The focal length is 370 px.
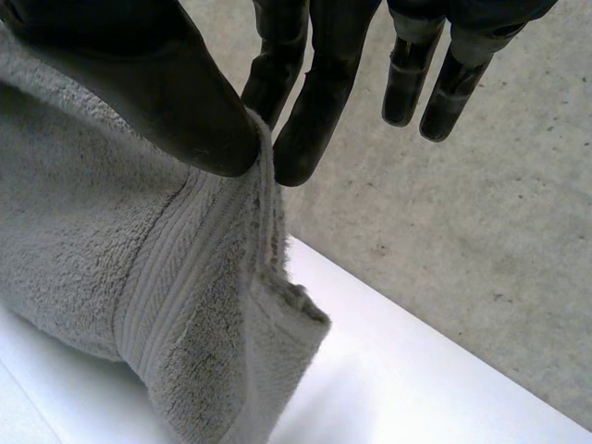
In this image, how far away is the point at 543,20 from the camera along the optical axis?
0.537m

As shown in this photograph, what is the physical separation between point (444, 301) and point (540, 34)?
44.0cm

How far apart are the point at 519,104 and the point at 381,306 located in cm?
39.0

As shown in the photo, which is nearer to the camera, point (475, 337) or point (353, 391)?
point (353, 391)

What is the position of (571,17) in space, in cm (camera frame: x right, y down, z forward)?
(40.1, -29.1, 52.2)

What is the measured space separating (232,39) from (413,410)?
0.771 meters

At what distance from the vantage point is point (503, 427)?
0.467 metres

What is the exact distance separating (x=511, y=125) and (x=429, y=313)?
0.337 m

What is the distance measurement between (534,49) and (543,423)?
1.793 feet

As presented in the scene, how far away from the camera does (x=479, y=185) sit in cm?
59.1

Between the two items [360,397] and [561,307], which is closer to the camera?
[360,397]

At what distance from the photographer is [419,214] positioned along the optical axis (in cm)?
63.8

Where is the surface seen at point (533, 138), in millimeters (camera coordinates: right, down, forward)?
(368, -123, 552)

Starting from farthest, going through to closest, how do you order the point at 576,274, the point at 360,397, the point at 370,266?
the point at 370,266 > the point at 576,274 > the point at 360,397

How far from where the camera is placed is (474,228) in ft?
1.966

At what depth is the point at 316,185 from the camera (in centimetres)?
72.4

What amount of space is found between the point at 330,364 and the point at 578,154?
47.0cm

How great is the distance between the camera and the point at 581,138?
1.723 ft

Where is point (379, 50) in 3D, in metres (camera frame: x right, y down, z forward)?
(0.156, -0.302, 0.650)

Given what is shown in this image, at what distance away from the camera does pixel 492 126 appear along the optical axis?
1.892 feet

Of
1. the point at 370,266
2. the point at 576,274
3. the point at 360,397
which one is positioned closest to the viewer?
the point at 360,397

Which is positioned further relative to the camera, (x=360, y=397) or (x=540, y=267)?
(x=540, y=267)

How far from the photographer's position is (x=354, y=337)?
0.515 meters
